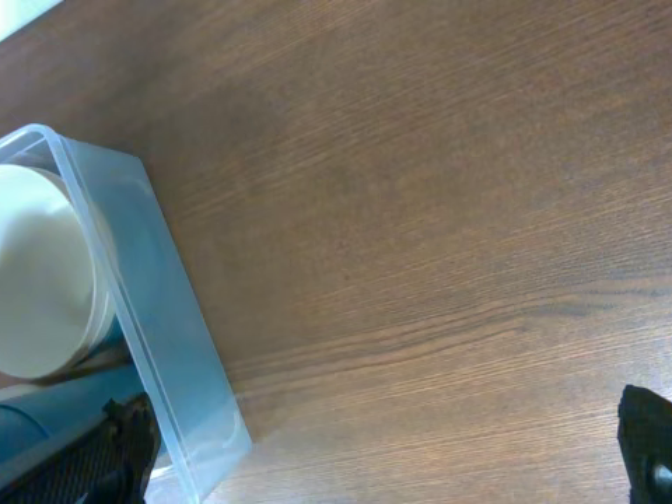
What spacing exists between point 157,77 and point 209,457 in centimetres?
33.2

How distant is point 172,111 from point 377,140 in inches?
7.72

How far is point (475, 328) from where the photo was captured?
342mm

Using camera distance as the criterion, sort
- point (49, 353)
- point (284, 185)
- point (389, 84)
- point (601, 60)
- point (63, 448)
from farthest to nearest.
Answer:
point (49, 353) > point (284, 185) > point (389, 84) > point (601, 60) > point (63, 448)

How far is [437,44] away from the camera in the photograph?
33.6 centimetres

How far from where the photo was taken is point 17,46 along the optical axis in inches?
19.11

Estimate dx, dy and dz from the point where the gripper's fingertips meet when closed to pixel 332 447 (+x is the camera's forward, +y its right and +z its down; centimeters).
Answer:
(29.8, -1.0, 13.4)

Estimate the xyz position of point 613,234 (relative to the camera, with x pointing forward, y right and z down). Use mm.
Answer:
(302, 196, -12)

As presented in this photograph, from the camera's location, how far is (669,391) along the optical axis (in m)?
0.30

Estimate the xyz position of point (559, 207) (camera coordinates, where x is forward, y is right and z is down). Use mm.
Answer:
(314, 161, -32)

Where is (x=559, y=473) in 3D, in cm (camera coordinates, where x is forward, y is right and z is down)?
(32.7, 16.8, 16.7)

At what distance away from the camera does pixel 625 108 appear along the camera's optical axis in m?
0.29

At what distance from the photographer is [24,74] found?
485 millimetres

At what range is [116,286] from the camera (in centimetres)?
34.0

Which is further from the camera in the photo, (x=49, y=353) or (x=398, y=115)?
(x=49, y=353)

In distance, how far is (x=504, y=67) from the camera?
32.0 centimetres

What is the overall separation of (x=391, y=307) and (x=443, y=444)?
0.12 meters

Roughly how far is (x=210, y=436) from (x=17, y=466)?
0.33 meters

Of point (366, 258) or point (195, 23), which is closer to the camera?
point (366, 258)

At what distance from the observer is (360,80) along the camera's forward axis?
36.0 centimetres

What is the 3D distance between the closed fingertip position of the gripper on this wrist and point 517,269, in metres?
0.27

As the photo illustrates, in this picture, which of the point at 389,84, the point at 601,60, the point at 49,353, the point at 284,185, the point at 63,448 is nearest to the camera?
the point at 63,448

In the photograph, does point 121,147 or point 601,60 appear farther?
point 121,147

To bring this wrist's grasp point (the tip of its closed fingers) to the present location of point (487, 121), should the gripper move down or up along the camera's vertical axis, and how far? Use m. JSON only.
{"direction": "up", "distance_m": 0.131}

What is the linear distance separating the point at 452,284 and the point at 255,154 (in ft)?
0.66

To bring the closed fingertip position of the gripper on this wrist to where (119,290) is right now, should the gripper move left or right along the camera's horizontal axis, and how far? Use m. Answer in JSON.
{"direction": "left", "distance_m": 0.162}

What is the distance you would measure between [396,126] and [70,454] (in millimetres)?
317
